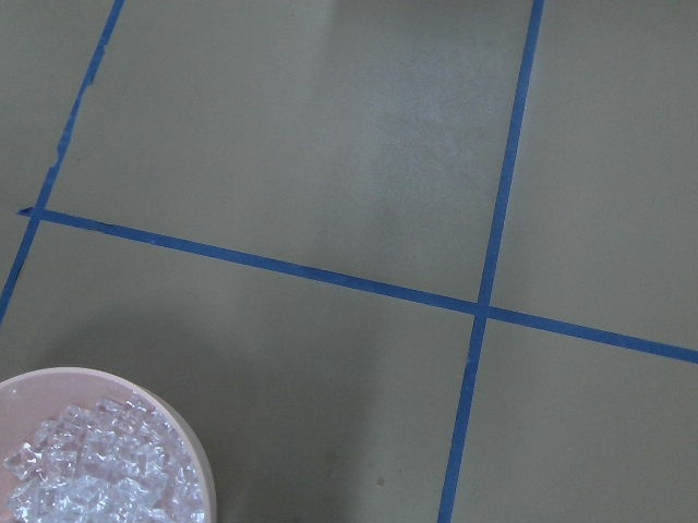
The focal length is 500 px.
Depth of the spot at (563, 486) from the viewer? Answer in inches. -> About 15.2in
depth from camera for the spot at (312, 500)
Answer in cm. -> About 39.2cm
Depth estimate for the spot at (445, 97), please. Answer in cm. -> About 46.3cm
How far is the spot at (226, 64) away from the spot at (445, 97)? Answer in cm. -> About 21.0cm
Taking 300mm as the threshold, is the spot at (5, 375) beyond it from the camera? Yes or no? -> Yes
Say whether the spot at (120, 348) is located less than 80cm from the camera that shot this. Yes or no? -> Yes
